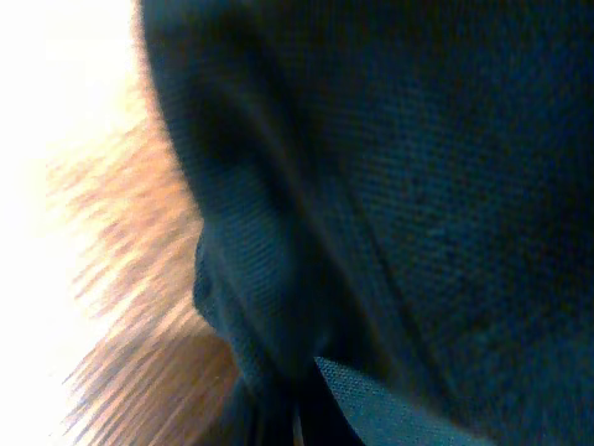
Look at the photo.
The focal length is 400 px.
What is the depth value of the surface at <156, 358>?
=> 97 millimeters
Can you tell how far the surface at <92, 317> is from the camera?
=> 94 millimeters
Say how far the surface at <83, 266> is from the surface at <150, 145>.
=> 36 millimeters
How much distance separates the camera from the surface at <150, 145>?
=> 107 millimeters
